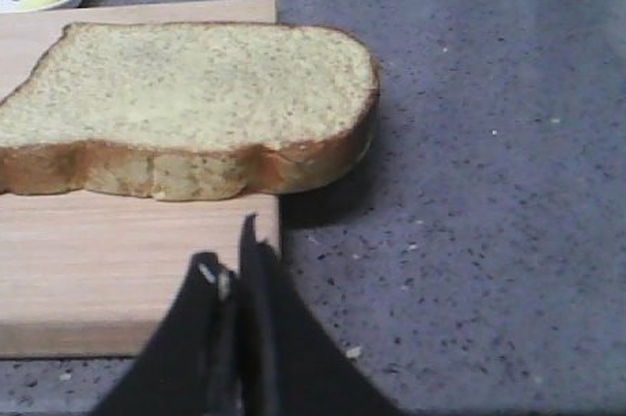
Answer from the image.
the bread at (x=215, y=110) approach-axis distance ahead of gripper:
133 millimeters
